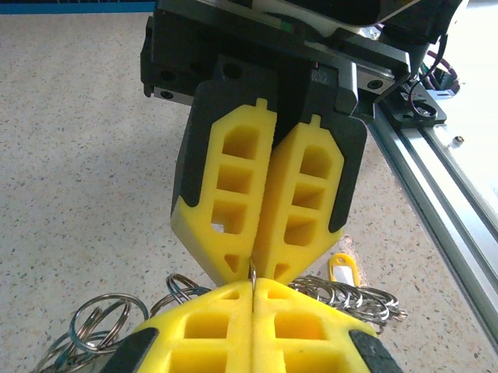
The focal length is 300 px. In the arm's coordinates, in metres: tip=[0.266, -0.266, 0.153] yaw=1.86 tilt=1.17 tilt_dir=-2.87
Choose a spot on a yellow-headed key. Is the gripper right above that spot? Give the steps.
Yellow-headed key: pixel (341, 269)
Spot straight below the gripper: (249, 371)
Gap right in the picture ≈ 0.074 m
Gap up in the picture ≈ 0.074 m
Picture right, in the arm's axes = (cos(yaw), sin(yaw)) = (cos(1.86), sin(1.86)) = (-0.285, 0.958)
Picture up, in the arm's axes = (-sin(yaw), cos(yaw)) = (-0.958, -0.285)
Move = gap right × picture right + gap up × picture up = 0.074 × (-0.285, 0.958) + 0.074 × (-0.958, -0.285) = (-0.092, 0.050) m
New position = tip + move = (0.266, -0.266) + (-0.092, 0.050) = (0.174, -0.216) m
Length of the move = √((-0.092)² + 0.050²) = 0.105 m
Lined up (within 0.02 m)? 0.105 ≥ 0.02, so no
